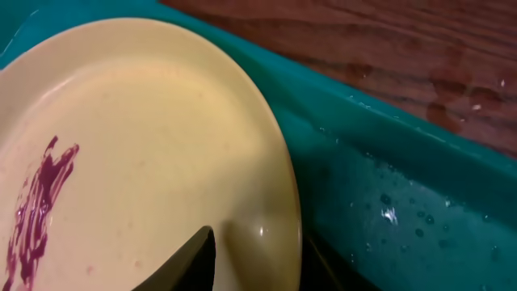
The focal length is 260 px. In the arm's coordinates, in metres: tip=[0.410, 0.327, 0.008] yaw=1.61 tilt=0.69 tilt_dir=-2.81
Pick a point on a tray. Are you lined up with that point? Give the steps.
Tray: pixel (408, 196)
Where the gripper would land if lowered vertically: (258, 239)
Offset right in the picture ~ 0.055 m
Offset up in the picture ~ 0.016 m
Picture right, in the arm's axes = (cos(yaw), sin(yaw)) = (cos(1.61), sin(1.61)) = (-0.039, 0.999)
Picture up, in the arm's axes = (-sin(yaw), cos(yaw)) = (-0.999, -0.039)
Move = offset right * picture right + offset up * picture up = 0.055 * (-0.039, 0.999) + 0.016 * (-0.999, -0.039) = (-0.018, 0.054) m
New position = tip + move = (0.410, 0.327) + (-0.018, 0.054) = (0.392, 0.381) m
Length of the move = sqrt((-0.018)**2 + 0.054**2) = 0.057 m
Lined up (within 0.02 m)? 0.057 >= 0.02, so no
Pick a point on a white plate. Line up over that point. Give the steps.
White plate: pixel (126, 87)
Where the gripper would land if lowered vertically: (258, 239)
Offset right in the picture ~ -0.071 m
Offset up in the picture ~ 0.070 m
Picture right, in the arm's axes = (cos(yaw), sin(yaw)) = (cos(1.61), sin(1.61)) = (-0.039, 0.999)
Picture up, in the arm's axes = (-sin(yaw), cos(yaw)) = (-0.999, -0.039)
Move = offset right * picture right + offset up * picture up = -0.071 * (-0.039, 0.999) + 0.070 * (-0.999, -0.039) = (-0.067, -0.074) m
New position = tip + move = (0.410, 0.327) + (-0.067, -0.074) = (0.343, 0.253) m
Length of the move = sqrt((-0.067)**2 + (-0.074)**2) = 0.100 m
Already lined up (within 0.02 m)? 0.100 >= 0.02, so no
